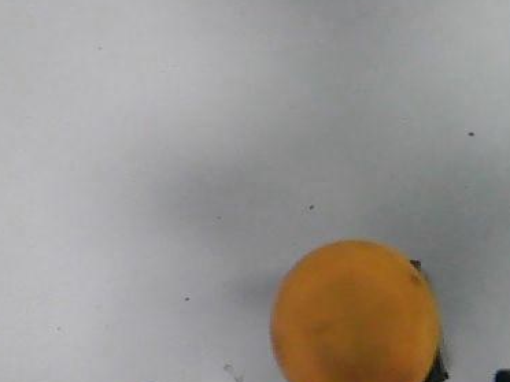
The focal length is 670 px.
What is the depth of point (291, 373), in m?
0.150
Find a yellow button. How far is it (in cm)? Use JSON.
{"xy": [357, 319], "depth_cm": 14.5}
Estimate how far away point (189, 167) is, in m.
0.246
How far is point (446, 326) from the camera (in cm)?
22.3
